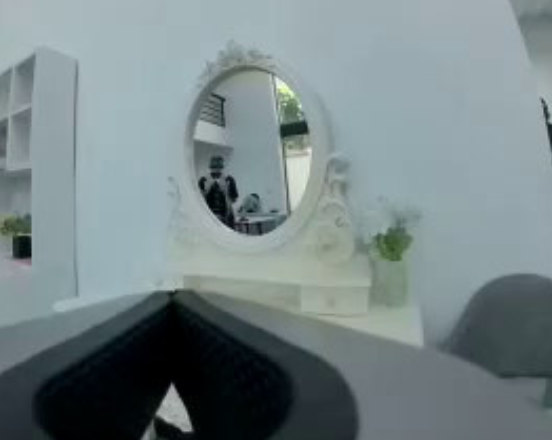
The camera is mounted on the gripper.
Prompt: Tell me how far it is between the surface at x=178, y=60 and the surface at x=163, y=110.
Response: 0.210 metres

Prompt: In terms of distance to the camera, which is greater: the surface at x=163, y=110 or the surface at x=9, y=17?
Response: the surface at x=9, y=17

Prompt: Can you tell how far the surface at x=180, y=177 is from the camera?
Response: 1.100 metres

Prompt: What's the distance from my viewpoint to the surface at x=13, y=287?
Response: 1.102 metres

